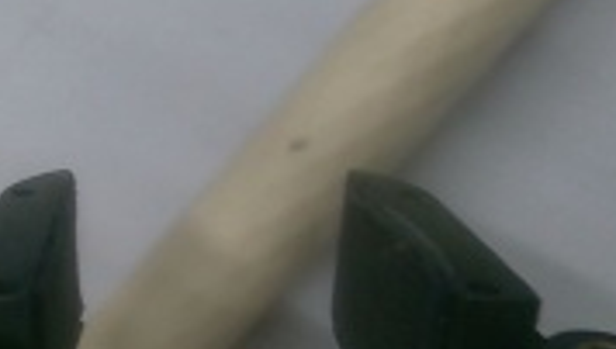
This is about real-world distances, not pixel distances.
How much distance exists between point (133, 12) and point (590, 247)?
0.103 meters

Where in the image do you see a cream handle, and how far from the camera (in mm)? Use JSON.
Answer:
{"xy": [351, 126], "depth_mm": 133}

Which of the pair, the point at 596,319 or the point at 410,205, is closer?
the point at 410,205

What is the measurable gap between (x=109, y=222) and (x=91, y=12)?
54mm

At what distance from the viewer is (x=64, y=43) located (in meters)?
0.166

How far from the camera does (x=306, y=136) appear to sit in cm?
13.3

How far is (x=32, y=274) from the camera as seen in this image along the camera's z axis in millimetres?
74

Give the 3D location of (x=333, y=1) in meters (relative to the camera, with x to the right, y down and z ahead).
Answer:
(0.004, -0.036, 0.163)

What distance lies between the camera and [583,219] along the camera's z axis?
13.7 centimetres

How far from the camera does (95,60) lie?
163mm

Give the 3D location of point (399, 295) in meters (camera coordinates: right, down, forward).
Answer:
(0.010, 0.013, 0.086)

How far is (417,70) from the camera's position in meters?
0.135

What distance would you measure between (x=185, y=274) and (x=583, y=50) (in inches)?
3.29

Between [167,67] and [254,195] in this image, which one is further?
[167,67]

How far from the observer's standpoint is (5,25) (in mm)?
171

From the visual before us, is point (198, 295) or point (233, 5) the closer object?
point (198, 295)

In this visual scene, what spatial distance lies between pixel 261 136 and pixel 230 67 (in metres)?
0.027

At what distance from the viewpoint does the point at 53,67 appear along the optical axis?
164 millimetres
